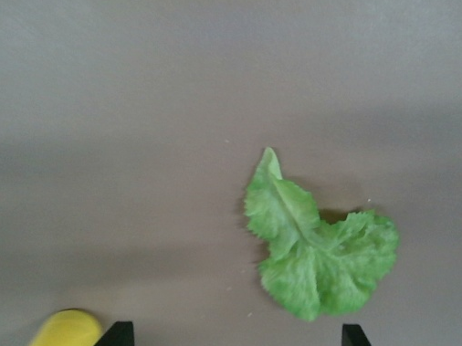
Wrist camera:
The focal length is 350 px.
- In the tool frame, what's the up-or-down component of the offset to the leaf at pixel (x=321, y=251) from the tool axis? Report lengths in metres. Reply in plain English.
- Jog 0.003 m up.
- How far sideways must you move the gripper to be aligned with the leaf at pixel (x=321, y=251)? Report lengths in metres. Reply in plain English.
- Around 0.061 m right.
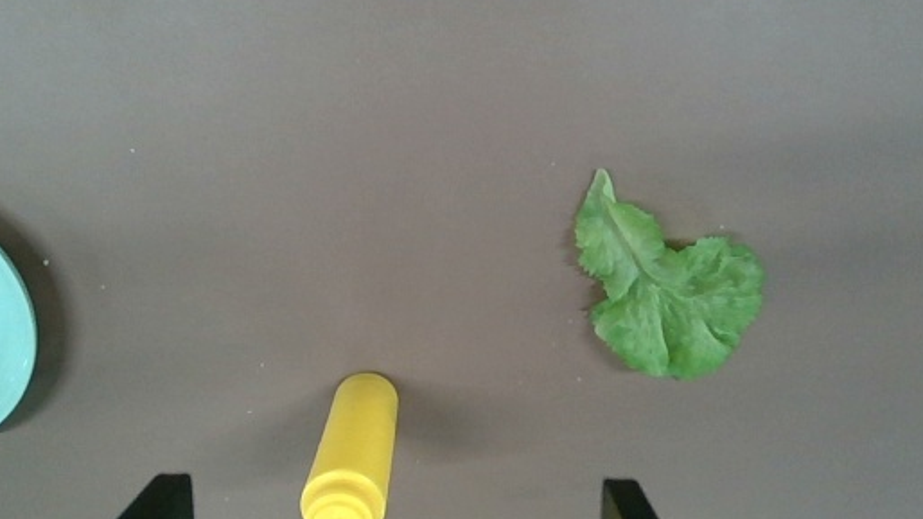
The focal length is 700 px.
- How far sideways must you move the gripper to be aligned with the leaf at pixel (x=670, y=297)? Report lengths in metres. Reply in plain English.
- Around 0.170 m right.
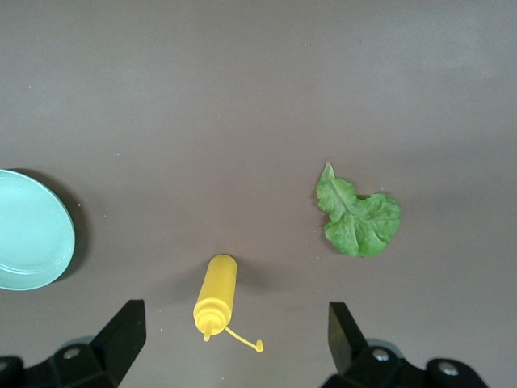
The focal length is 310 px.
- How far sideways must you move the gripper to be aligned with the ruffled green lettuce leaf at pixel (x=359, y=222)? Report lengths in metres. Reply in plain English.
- Around 0.170 m right.
